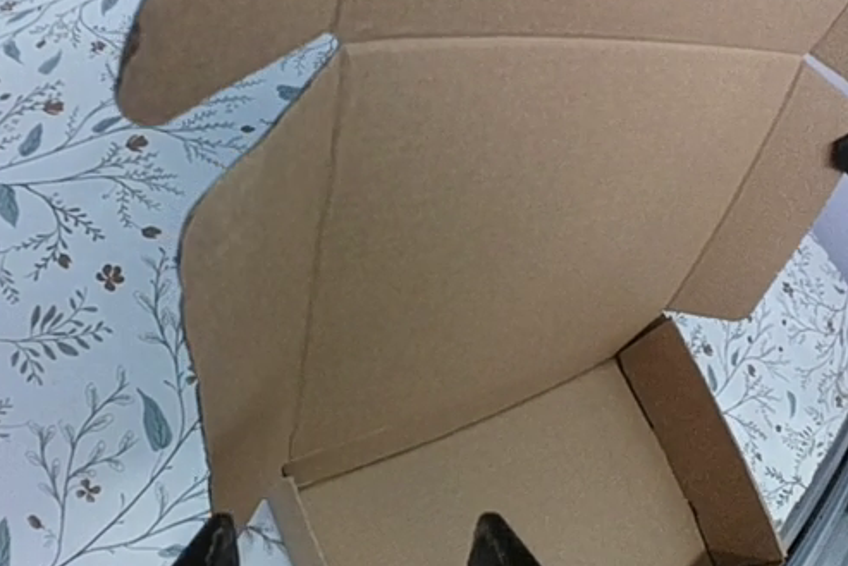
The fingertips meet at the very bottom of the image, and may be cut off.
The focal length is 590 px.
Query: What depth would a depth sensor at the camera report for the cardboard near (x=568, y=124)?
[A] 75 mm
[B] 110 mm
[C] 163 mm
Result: [C] 163 mm
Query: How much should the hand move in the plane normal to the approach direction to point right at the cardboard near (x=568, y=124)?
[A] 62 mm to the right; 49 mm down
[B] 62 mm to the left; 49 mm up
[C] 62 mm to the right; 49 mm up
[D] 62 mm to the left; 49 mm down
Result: [C] 62 mm to the right; 49 mm up
